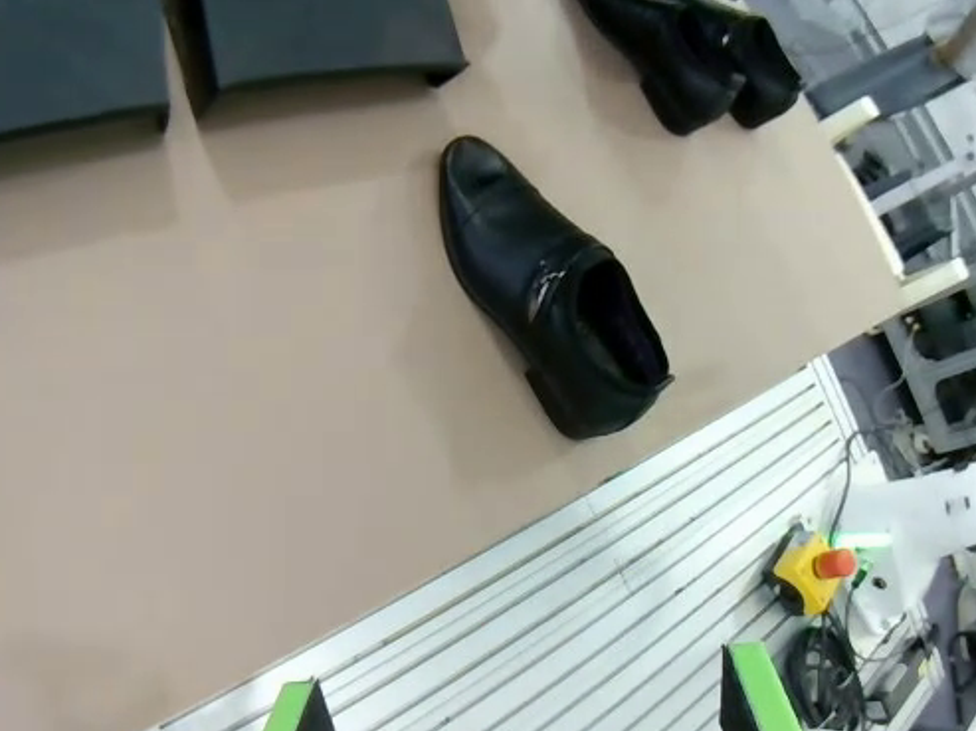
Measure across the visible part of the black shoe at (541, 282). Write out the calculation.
Real size ~ 10.0 cm
Opposite edges: (491, 316), (600, 243)
Size in pixels = sqrt((600 - 491)**2 + (316 - 243)**2) = 131 px
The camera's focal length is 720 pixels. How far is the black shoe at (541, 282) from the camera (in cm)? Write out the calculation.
Depth = focal length * real size / size in pixels = 720 * 10.0 / 131 = 55.0 cm
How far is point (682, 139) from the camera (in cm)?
74.3
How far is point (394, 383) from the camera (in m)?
0.514
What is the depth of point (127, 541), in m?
0.401
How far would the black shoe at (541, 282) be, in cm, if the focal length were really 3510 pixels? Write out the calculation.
Depth = focal length * real size / size in pixels = 3510 * 10.0 / 131 = 267.9 cm
